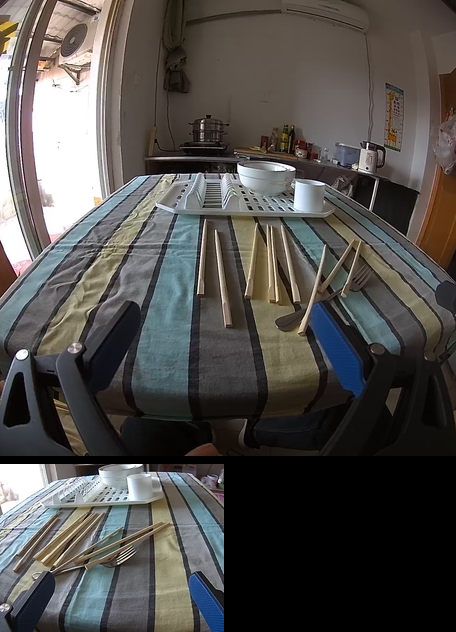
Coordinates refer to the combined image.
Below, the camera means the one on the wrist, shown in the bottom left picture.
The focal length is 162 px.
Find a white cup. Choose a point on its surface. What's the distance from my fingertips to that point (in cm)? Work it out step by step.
Where the fingertips would meet: at (121, 572), depth ≈ 12.9 cm
White cup: at (139, 487), depth ≈ 40.7 cm
Forward = object depth − fingertip depth = 40.7 − 12.9 = 27.8 cm
Right of the fingertips ≈ 4.8 cm
Down from the fingertips ≈ -14.0 cm
Total distance = √(forward² + right² + down²) = √(27.8² + 4.8² + (-14.0)²) = 31.5 cm
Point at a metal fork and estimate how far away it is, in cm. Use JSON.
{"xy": [119, 558], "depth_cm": 24.6}
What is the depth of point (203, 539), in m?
0.27
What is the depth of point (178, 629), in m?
0.14
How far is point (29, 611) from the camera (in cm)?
6.8
